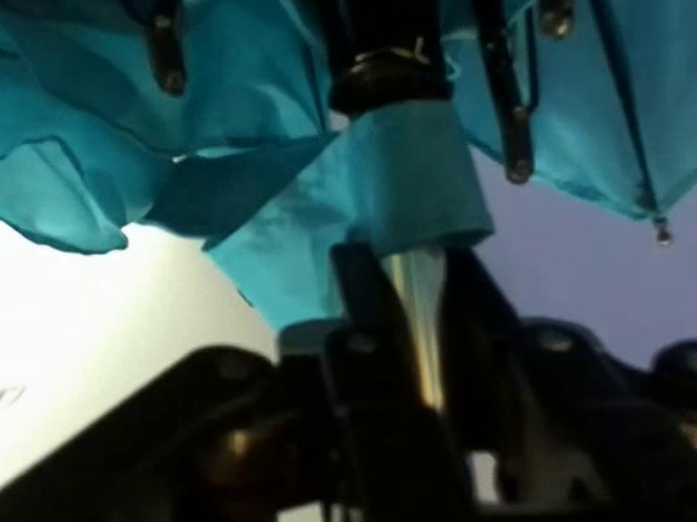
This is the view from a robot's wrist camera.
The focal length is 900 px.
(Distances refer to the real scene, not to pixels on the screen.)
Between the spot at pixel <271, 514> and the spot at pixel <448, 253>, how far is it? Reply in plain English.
5.6 cm or so.
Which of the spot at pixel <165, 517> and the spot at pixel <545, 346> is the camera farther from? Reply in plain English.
The spot at pixel <545, 346> sits farther back.
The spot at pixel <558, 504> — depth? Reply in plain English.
Roughly 11.1 cm.
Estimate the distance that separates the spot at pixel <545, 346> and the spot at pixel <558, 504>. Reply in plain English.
Somewhere around 2.4 cm.
